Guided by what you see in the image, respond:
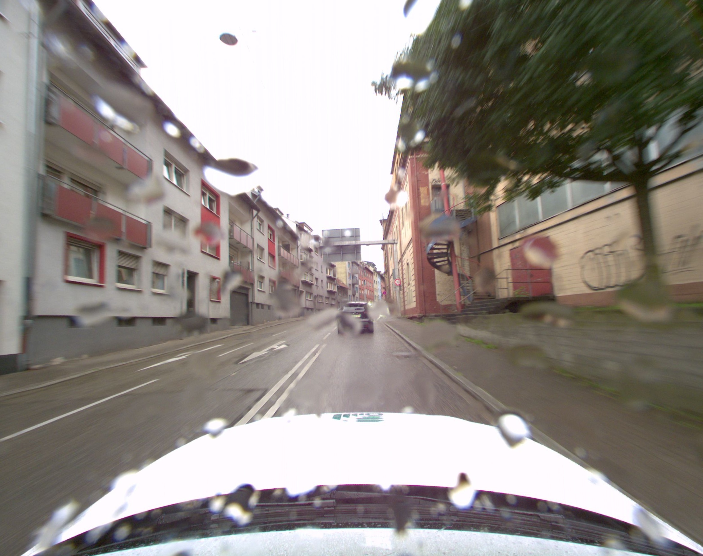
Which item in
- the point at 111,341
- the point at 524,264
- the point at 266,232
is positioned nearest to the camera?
the point at 111,341

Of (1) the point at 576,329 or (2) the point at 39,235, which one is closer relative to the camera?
(1) the point at 576,329

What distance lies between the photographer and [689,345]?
3338 millimetres

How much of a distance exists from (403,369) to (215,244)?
680 inches

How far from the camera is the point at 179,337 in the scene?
15575 mm

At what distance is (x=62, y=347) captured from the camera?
945 centimetres

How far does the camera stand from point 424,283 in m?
19.7

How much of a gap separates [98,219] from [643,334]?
628 inches

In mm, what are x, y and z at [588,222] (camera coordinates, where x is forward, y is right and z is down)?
(11694, 8834, -2046)

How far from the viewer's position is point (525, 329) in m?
6.78

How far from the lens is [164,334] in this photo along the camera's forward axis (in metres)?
14.4

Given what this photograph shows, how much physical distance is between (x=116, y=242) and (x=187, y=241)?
5.19m

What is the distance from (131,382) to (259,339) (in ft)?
27.5

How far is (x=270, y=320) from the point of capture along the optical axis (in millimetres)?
31115

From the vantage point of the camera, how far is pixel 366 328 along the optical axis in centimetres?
1471

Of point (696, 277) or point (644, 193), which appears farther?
point (696, 277)

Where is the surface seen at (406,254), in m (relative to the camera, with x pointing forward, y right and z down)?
(24.14, 4.27, -1.73)

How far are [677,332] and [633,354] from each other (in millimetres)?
687

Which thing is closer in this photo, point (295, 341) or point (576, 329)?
point (576, 329)

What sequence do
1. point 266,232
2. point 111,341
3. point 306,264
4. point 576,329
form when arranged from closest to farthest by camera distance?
point 576,329, point 111,341, point 266,232, point 306,264

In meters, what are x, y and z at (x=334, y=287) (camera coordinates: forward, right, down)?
(62.92, -3.49, 2.01)

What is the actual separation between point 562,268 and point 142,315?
687 inches

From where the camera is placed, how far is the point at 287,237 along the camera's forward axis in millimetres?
39531
